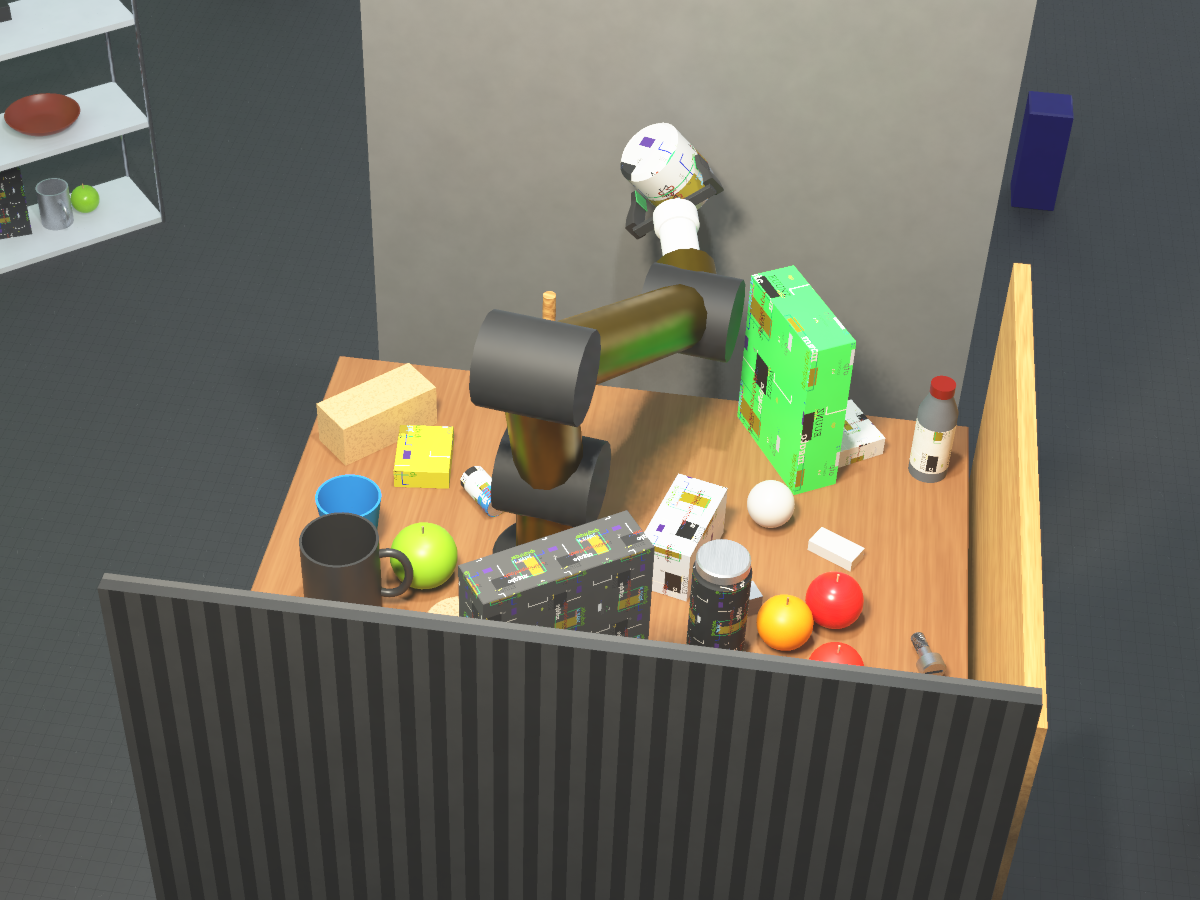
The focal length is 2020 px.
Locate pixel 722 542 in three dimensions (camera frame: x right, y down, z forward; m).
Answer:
(0.133, 0.100, 2.183)

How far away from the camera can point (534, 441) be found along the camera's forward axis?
83.10 inches

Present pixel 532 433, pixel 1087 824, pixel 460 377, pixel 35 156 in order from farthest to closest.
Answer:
pixel 35 156 > pixel 1087 824 > pixel 460 377 > pixel 532 433

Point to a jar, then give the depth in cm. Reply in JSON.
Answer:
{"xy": [720, 595], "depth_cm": 216.0}

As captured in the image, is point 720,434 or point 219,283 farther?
point 219,283

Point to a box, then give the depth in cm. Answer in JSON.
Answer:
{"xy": [684, 532], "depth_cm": 229.7}

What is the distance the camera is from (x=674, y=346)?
7.537 ft

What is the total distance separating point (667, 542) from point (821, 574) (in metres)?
0.178

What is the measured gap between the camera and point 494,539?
238.4 centimetres

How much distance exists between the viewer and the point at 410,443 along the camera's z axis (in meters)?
2.467

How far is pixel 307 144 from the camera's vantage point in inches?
178.67

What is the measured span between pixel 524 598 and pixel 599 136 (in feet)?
3.028

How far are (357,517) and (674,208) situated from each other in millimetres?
571

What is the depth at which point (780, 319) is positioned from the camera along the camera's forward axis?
237.0cm

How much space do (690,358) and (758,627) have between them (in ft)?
2.305

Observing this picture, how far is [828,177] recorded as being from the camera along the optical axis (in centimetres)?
263.8

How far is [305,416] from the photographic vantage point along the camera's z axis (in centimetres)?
383.5

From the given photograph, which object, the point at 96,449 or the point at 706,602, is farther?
the point at 96,449

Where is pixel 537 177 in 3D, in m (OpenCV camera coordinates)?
(-0.084, -0.365, 2.702)
